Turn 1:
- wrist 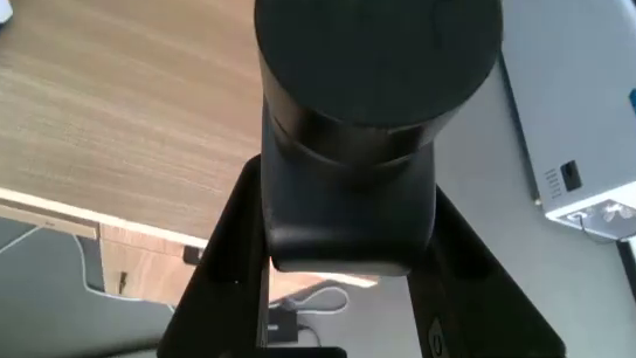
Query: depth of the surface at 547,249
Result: 182 cm
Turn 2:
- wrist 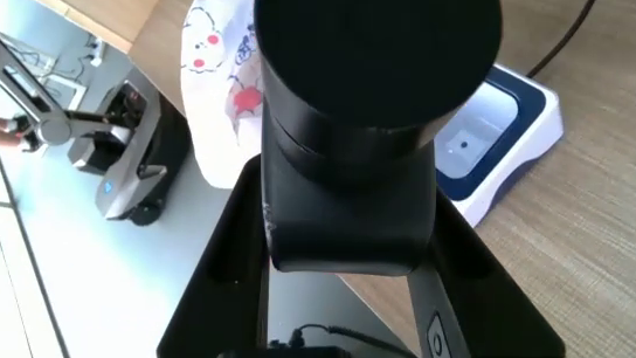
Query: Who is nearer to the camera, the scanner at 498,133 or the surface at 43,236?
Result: the scanner at 498,133
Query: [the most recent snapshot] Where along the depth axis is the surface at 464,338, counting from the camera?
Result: 7 cm
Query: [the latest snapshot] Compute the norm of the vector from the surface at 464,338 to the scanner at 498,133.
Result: 24 cm
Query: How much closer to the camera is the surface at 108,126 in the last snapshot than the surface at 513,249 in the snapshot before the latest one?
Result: 31 cm
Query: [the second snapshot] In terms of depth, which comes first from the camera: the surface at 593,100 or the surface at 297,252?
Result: the surface at 297,252
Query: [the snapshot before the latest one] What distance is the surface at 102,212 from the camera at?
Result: 40 cm
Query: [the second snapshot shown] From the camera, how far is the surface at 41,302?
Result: 193 cm
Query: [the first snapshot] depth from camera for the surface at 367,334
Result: 125 cm
